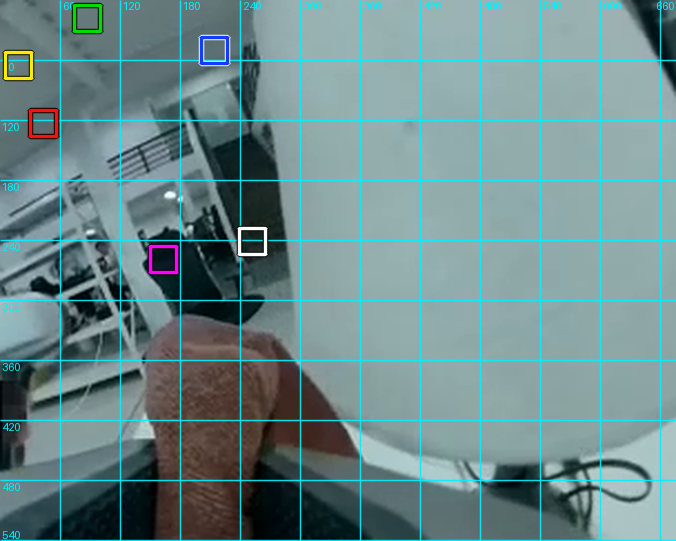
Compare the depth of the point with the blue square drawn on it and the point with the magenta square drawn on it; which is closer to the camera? The point with the magenta square drawn on it.
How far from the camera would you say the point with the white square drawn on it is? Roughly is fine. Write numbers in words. Five hundred one centimetres.
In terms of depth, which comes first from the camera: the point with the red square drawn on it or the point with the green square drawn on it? The point with the green square drawn on it.
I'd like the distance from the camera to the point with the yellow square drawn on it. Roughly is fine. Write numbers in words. One hundred fifty-five centimetres.
